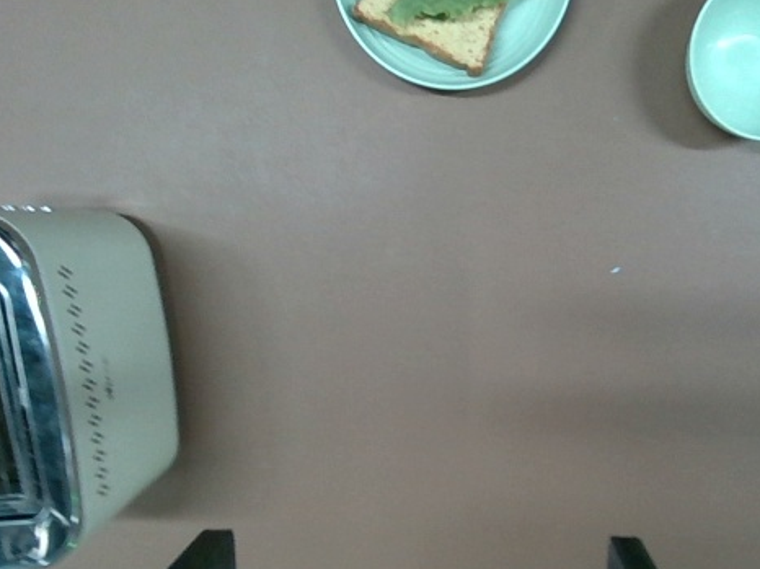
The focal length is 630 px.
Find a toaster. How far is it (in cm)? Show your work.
Position in the image: (56, 406)
Edge pixels: (56, 209), (56, 560)
Size in pixels = 560 - 209 = 351 px
Actual size ≈ 25.1 cm
Distance = focal length * actual size / size in pixels = 630 * 25.1 / 351 = 45.1 cm
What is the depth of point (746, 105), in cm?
53.3
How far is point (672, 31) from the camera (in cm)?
53.8
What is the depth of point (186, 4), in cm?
53.3
